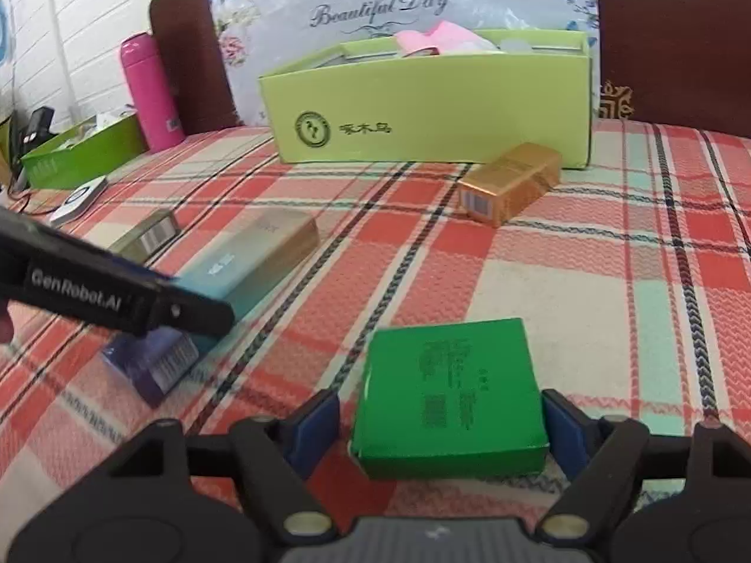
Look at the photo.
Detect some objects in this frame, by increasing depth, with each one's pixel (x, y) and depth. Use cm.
- blue and beige box: [242, 270]; 21.9 cm
- orange box: [493, 193]; 25.6 cm
- small grey box: [142, 242]; 28.6 cm
- pink plastic packet: [446, 37]; 38.3 cm
- white device: [83, 196]; 40.0 cm
- pink bottle: [146, 79]; 49.7 cm

